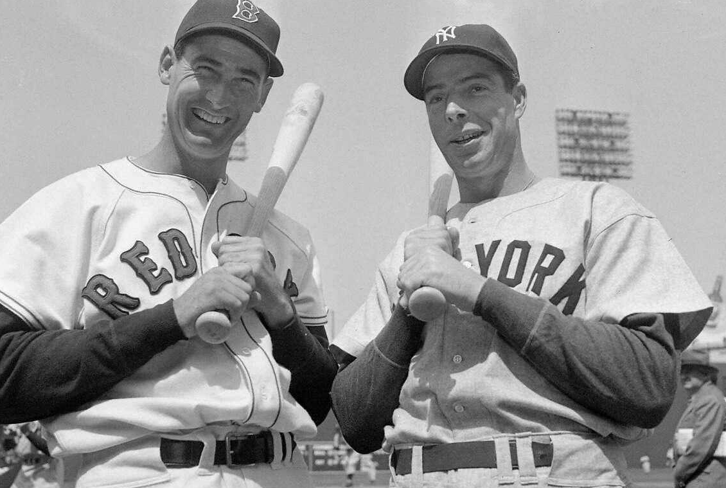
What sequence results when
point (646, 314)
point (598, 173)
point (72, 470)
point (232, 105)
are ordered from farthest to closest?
point (598, 173)
point (72, 470)
point (232, 105)
point (646, 314)

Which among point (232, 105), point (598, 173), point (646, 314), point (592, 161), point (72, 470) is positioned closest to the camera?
point (646, 314)

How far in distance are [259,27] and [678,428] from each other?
6463mm

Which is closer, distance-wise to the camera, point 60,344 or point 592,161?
point 60,344

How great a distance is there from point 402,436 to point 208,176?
120 cm

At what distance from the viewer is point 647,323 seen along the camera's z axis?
7.98 feet

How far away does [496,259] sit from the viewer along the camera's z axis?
2.68 meters

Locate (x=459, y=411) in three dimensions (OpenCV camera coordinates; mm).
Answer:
(280, 486, 2513)

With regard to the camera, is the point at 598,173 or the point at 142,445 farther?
the point at 598,173

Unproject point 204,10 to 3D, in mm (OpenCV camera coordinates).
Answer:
(-552, -813, 3014)

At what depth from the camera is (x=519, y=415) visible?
2452mm

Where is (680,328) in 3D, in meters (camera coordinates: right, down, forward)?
(0.91, 0.24, 2.49)

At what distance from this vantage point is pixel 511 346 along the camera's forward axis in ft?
8.31

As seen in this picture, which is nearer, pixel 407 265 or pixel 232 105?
pixel 407 265

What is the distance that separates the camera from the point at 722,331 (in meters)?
40.8

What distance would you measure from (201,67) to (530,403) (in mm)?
1573

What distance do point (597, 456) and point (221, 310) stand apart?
116 cm

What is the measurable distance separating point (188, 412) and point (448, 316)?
0.84 meters

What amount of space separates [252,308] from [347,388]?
41cm

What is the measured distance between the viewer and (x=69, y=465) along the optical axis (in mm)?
17855

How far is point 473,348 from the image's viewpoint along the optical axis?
2589 millimetres

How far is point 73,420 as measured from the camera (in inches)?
103

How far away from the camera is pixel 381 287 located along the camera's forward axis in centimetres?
302
